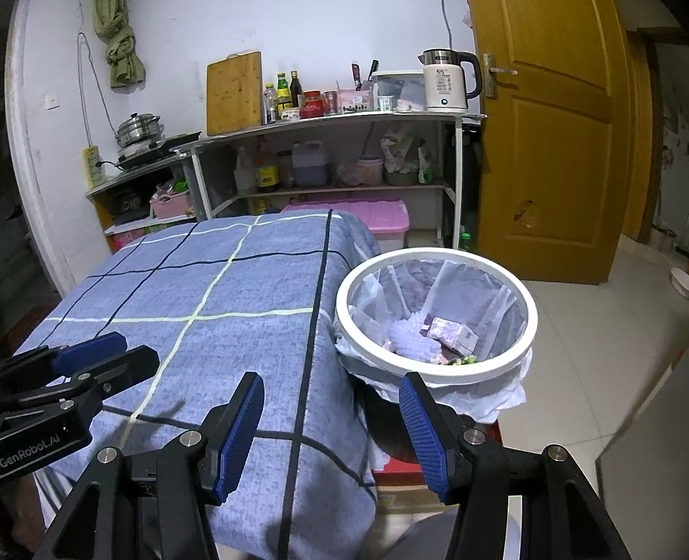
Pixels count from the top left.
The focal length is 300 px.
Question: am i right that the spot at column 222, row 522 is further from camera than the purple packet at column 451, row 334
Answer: No

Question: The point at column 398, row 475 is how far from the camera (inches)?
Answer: 15

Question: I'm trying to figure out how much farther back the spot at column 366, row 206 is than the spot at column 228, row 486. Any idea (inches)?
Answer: 47

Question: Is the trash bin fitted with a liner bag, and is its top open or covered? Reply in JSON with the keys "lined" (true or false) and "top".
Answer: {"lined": true, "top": "open"}

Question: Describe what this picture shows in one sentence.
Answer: Black gripper jaws with blue pads are in front of a table with a blue cloth and a lined trash bin, with cluttered shelves and a wooden door behind them.

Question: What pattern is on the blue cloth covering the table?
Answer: Crossing black and pale green lines

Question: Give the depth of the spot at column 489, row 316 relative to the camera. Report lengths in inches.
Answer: 15

